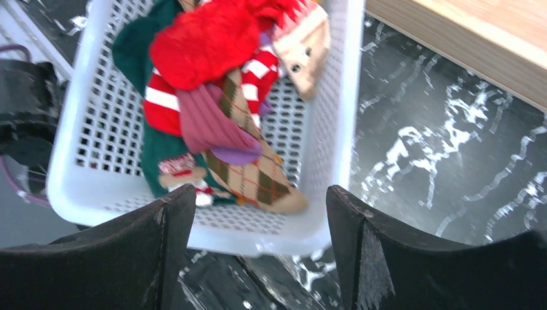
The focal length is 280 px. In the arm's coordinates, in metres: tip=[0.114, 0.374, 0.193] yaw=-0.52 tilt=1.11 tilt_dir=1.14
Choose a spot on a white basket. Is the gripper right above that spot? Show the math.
White basket: at (95, 193)
Spot straight below the gripper: (285, 205)
Gap right in the image ≈ -0.182 m
Gap up in the image ≈ 0.011 m
Image right, in the arm's axes = (cos(yaw), sin(yaw)) = (cos(-0.52), sin(-0.52)) = (0.868, -0.497)
Image up, in the arm's axes = (-sin(yaw), cos(yaw)) = (0.497, 0.868)
Move = gap right × image right + gap up × image up = -0.182 × (0.868, -0.497) + 0.011 × (0.497, 0.868) = (-0.153, 0.100) m
Target = tip + move = (0.114, 0.374) + (-0.153, 0.100) = (-0.039, 0.474) m
Length of the move = √((-0.153)² + 0.100²) = 0.183 m
Lined up (within 0.02 m)? 0.183 ≥ 0.02, so no
